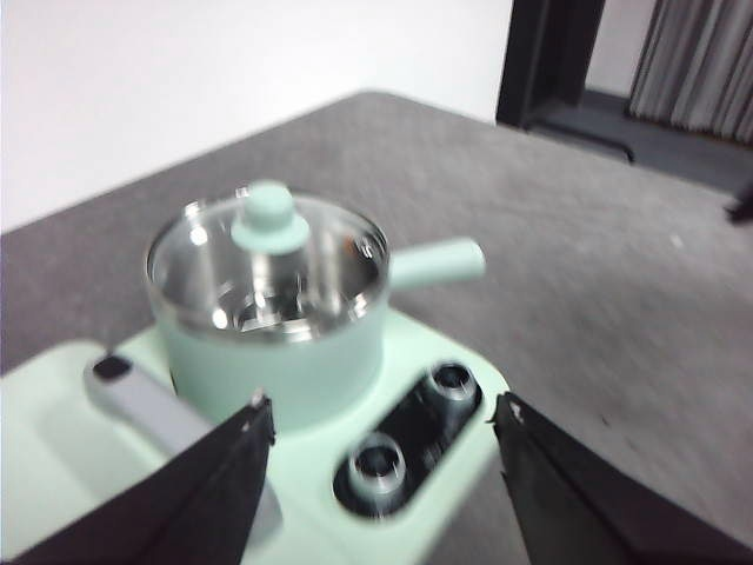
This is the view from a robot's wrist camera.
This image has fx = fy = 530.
The distance from the fingertips to the lid near 291,253 is 22.9 cm.
Moving straight along its axis, the tool tip reaches the level of the mint-green knob near 271,226 after 21.4 cm.
Relative to the gripper, the mint-green knob near 271,226 is on the left.
